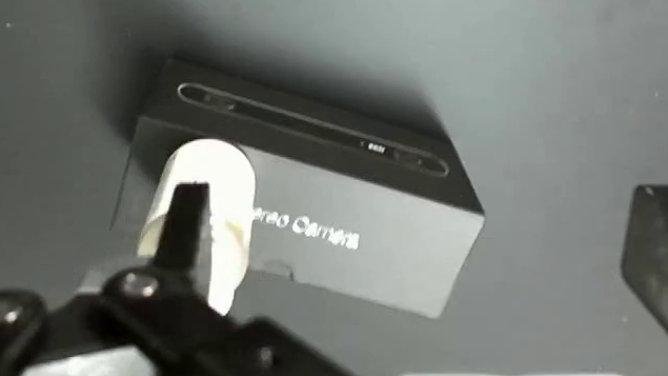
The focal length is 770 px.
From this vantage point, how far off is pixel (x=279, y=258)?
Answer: 44.7 centimetres
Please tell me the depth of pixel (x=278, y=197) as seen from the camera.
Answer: 42.8 centimetres
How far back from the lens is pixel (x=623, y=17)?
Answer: 49.2 centimetres
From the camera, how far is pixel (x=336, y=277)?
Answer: 45.5 centimetres
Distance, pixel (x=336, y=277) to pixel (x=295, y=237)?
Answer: 3.6 centimetres
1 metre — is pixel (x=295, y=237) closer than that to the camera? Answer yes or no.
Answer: yes
